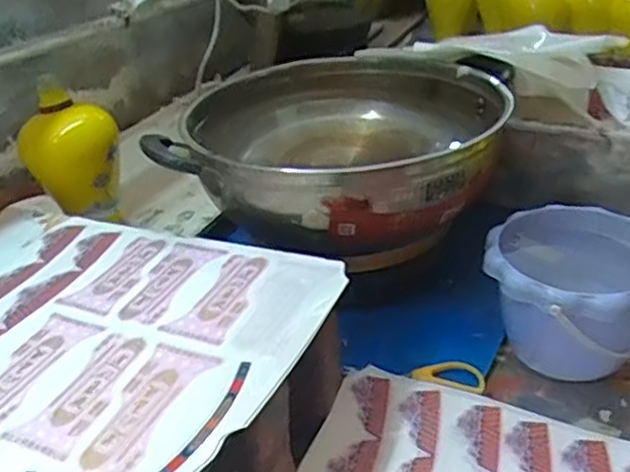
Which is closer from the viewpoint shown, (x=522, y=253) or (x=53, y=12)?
(x=522, y=253)

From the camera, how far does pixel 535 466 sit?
52.4 cm

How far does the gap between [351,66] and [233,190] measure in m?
0.285

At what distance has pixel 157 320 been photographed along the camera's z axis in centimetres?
50.2

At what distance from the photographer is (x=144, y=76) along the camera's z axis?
1285 millimetres

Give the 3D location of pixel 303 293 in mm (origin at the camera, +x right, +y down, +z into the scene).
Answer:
(-9, 44, 513)

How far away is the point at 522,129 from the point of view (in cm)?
78.4

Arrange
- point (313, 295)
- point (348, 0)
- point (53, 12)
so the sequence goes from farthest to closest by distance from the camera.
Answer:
1. point (348, 0)
2. point (53, 12)
3. point (313, 295)

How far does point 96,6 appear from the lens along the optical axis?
43.94 inches

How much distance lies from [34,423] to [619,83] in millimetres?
807

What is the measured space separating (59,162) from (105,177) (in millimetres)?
52

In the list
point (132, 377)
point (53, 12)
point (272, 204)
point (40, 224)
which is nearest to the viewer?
point (132, 377)

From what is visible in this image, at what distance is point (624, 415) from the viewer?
563 mm

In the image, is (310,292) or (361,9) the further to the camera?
(361,9)

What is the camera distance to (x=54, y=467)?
390mm

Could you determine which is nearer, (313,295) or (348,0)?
(313,295)

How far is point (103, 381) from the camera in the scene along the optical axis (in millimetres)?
450

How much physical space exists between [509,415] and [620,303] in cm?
13.2

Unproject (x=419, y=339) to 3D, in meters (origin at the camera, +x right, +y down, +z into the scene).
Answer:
(0.106, 0.105, 0.670)

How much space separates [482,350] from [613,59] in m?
0.607

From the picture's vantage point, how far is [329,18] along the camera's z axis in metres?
1.329

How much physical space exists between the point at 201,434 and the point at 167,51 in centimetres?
103.1

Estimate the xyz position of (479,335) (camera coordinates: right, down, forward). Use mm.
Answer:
(166, 100, 662)
